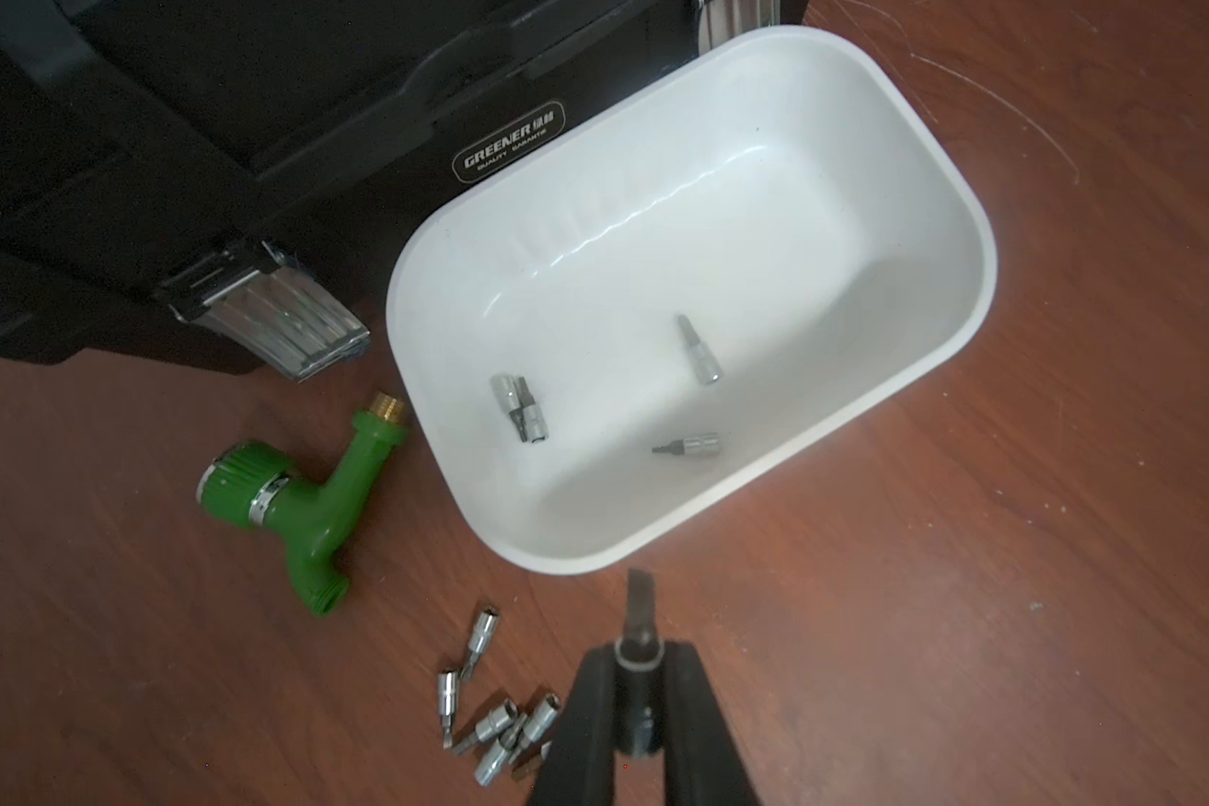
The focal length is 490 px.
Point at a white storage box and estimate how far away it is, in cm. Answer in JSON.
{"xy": [761, 199], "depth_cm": 27.8}
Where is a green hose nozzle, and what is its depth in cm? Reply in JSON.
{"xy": [250, 491], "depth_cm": 24.3}
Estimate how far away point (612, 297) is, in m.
0.275
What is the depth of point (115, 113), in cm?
13.9
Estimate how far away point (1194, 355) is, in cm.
24.9
